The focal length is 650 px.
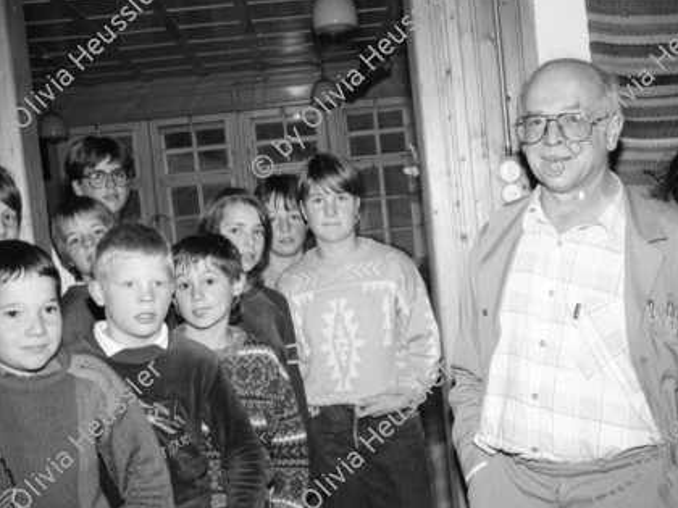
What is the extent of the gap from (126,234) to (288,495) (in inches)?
39.3

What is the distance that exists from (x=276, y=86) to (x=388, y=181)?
2.21 m

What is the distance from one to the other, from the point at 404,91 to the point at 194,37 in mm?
3320

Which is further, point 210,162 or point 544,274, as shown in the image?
point 210,162

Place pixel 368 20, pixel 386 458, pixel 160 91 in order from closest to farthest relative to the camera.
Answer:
pixel 386 458, pixel 368 20, pixel 160 91

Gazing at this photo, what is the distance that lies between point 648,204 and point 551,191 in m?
0.27

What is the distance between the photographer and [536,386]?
1.81 meters

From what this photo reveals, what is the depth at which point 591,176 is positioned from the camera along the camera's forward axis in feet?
6.07

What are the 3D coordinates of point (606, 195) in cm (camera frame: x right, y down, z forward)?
(78, -17, 188)

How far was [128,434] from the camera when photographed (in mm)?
1747

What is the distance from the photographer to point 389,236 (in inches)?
396

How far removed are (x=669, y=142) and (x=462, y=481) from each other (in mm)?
1583

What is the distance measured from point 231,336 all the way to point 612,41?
1854mm

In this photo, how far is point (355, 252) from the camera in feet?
9.10

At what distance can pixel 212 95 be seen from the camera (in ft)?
32.0

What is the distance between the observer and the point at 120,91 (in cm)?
974

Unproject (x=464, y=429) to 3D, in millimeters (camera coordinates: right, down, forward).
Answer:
(392, 551, 2001)

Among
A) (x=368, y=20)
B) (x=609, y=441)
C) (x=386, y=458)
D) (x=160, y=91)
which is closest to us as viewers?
(x=609, y=441)

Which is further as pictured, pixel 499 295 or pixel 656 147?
pixel 656 147

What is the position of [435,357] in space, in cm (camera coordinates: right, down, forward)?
(39, 42, 258)

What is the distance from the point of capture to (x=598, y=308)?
1.76 meters

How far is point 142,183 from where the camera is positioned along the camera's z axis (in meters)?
9.94
